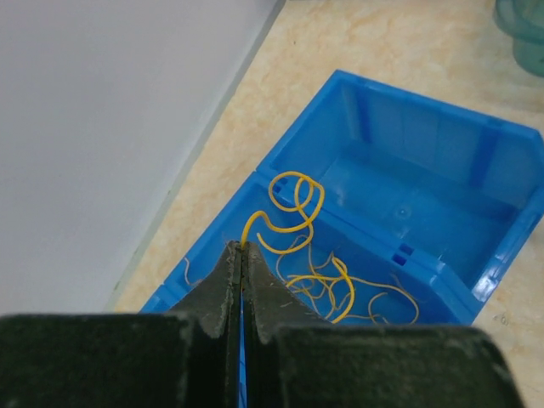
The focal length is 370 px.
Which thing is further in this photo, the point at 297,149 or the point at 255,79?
the point at 255,79

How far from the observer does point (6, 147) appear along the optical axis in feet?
1.21

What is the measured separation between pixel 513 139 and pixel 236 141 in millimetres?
362

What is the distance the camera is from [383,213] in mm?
446

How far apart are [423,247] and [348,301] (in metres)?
0.10

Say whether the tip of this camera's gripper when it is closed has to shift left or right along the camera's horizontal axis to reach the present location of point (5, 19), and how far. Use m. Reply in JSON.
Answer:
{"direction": "left", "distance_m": 0.250}

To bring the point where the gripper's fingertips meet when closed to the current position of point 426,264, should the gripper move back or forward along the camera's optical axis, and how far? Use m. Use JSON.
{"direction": "forward", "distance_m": 0.151}

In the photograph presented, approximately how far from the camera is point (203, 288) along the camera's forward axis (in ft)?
0.31

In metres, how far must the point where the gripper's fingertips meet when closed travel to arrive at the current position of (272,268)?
0.31

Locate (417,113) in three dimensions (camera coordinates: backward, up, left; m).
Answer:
(-0.385, 0.092, -0.147)

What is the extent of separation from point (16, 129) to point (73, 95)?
78mm

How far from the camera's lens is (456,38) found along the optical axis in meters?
0.53

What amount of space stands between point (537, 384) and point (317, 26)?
0.57 m

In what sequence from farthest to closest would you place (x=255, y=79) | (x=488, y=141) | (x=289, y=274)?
(x=255, y=79) > (x=289, y=274) > (x=488, y=141)

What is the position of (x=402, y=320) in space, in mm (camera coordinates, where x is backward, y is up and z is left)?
(-382, -119, -131)

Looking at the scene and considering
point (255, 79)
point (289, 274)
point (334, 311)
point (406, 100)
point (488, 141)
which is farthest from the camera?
point (255, 79)

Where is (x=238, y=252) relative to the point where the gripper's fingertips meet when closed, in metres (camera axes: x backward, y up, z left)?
(0.019, 0.002, 0.000)

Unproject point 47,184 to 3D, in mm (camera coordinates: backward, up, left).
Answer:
(-417, 23, 269)

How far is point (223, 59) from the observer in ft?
2.08

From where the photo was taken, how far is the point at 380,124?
43.8 cm

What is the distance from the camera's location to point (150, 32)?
0.49 meters

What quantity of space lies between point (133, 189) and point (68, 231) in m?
0.11

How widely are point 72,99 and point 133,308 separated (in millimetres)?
285

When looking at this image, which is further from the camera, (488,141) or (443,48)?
(443,48)

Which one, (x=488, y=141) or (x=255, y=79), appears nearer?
(x=488, y=141)

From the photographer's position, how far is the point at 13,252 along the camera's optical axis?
40.1cm

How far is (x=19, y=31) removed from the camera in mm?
350
